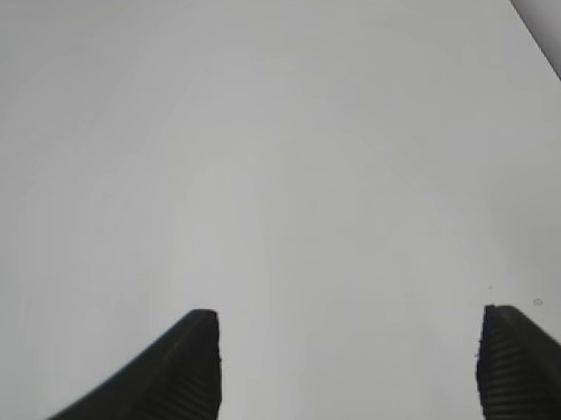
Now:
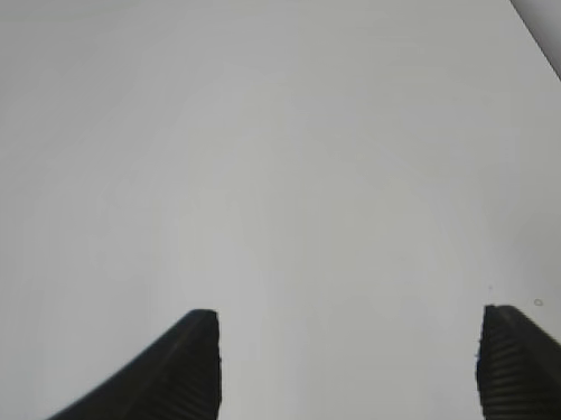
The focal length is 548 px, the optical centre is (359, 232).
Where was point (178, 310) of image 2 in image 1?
[179, 311]
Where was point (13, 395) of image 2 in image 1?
[13, 394]
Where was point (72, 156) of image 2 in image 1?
[72, 155]
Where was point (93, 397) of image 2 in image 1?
on the gripper
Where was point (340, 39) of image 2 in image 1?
[341, 40]
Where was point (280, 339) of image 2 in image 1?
[279, 339]
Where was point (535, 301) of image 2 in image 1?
[535, 301]
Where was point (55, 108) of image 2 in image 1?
[56, 107]
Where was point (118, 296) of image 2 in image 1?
[117, 295]
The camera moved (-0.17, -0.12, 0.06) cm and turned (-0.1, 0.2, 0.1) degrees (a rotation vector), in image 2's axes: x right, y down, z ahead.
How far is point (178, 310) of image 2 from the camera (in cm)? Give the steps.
In image 1: (179, 311)
Lens distortion: small
With the camera's turn undone = (179, 311) rotated by (0.1, -0.2, -0.1) degrees = (177, 310)
Parallax in x = 177 - 178 = -1 px, too small to triangulate
Depth by eye: about 37.1 cm
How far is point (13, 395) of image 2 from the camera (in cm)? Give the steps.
In image 1: (13, 394)
Lens distortion: small
With the camera's turn undone = (13, 394) rotated by (0.1, -0.2, -0.1) degrees = (11, 394)
Parallax in x = 11 - 13 = -2 px, too small to triangulate
Depth by eye: about 33.1 cm
